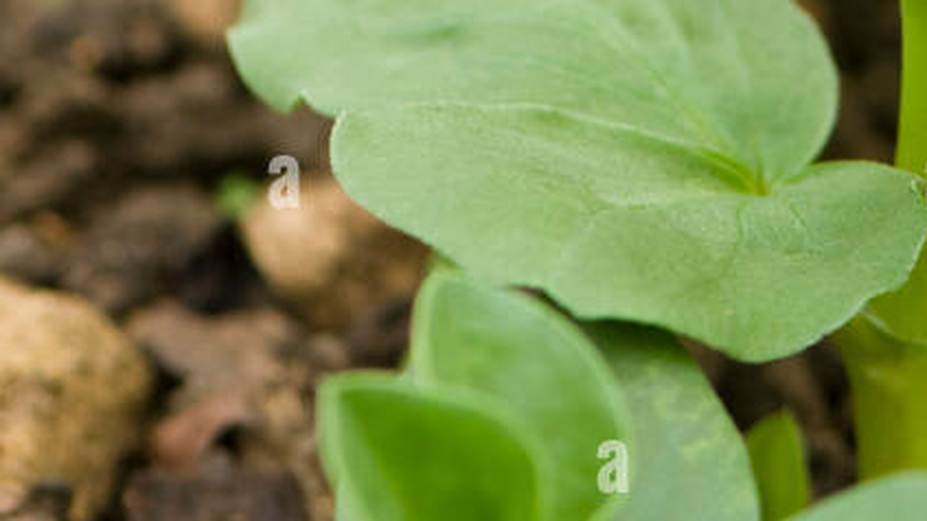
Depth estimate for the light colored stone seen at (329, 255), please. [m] 0.414
